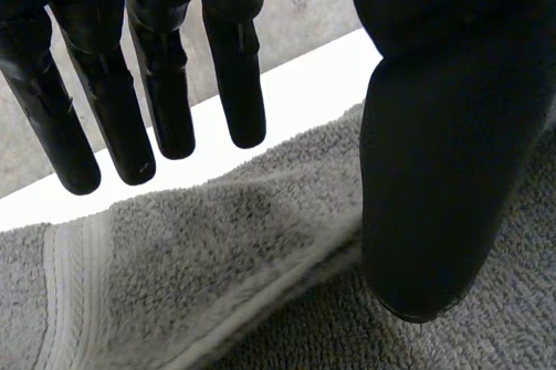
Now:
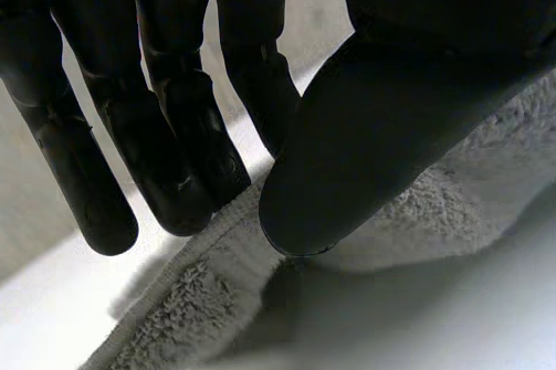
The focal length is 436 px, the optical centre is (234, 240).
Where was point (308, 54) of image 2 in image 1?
[284, 46]
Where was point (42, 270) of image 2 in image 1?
out of view
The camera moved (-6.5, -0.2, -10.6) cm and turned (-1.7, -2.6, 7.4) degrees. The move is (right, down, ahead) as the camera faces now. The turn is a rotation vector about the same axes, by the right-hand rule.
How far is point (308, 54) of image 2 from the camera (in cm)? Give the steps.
In image 1: (284, 46)
Lens distortion: small
Without the rotation = (284, 46) rotated by (1.7, 2.6, -7.4) degrees = (278, 23)
Disparity in y = 23 - 54 = -31 px
Pixels from centre = 23 - 240 = -217 px
Depth = (focal length × move down - pixels from centre × move ahead) / disparity = (436 × (-0.2) - (-217) × (-10.6)) / (-31) = (-87.2 - 2300.2) / (-31) = -2387.4 / (-31) = 77.0 cm
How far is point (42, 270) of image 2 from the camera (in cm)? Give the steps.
In image 1: out of view, so can't triangulate
Depth ≈ 62.5 cm
